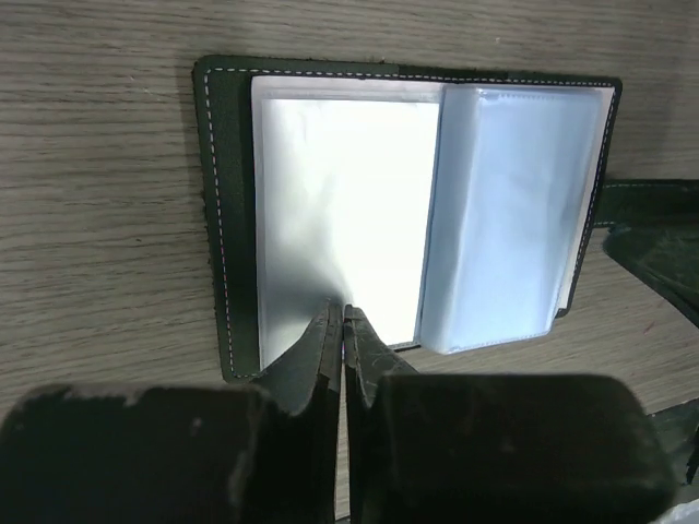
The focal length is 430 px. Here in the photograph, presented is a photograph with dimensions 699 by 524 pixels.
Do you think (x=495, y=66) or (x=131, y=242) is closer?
(x=131, y=242)

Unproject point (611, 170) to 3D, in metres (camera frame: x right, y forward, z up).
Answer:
(0.112, 0.183, 0.040)

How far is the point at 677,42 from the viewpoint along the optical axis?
6.75 inches

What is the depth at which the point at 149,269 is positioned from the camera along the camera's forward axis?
127 mm

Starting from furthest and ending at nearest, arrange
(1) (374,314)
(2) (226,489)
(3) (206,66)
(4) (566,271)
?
(4) (566,271) → (1) (374,314) → (3) (206,66) → (2) (226,489)

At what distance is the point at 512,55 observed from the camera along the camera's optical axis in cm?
14.7

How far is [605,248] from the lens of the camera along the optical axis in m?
0.149

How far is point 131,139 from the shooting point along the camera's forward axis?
0.114 meters

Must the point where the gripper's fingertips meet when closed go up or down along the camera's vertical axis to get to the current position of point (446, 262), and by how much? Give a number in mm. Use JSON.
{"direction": "up", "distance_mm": 19}

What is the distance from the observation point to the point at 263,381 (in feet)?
0.272

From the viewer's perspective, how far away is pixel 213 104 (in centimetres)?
11.4

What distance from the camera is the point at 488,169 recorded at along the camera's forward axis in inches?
5.52

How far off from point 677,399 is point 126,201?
33.8 cm

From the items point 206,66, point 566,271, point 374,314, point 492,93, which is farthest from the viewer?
point 566,271

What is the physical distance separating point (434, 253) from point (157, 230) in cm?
9.1

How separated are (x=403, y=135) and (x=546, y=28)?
0.067 metres

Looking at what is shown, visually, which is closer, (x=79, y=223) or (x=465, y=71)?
(x=79, y=223)

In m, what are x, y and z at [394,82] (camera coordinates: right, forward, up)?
(0.013, 0.129, 0.055)

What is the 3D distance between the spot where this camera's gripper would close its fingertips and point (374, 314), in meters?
0.014

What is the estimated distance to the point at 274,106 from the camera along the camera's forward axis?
119mm

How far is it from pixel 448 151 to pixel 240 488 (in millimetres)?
127

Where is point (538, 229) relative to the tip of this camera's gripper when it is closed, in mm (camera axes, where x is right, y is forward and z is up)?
(73, 9, 31)

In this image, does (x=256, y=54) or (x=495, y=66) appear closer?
(x=256, y=54)

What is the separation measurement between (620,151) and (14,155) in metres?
0.214

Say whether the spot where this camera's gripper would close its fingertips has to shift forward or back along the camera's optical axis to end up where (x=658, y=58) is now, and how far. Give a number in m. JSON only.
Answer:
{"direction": "forward", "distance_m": 0.021}

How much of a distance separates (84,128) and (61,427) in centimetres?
10.2

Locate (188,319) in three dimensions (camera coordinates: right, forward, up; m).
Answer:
(-0.052, 0.137, -0.018)
